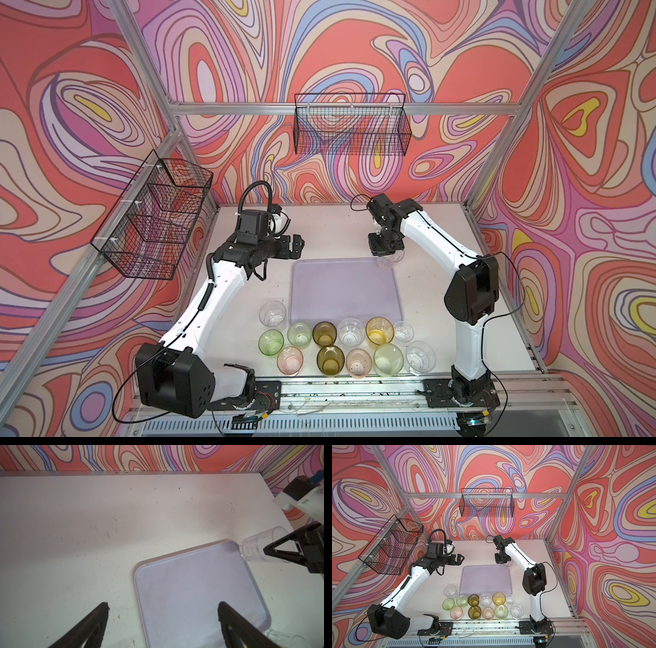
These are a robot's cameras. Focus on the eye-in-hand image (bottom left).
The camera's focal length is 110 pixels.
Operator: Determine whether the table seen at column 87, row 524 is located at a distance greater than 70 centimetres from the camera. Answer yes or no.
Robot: No.
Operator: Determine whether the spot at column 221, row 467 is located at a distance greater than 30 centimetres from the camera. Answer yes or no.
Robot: Yes.
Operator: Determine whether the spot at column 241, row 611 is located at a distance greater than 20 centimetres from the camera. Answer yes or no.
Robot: Yes.
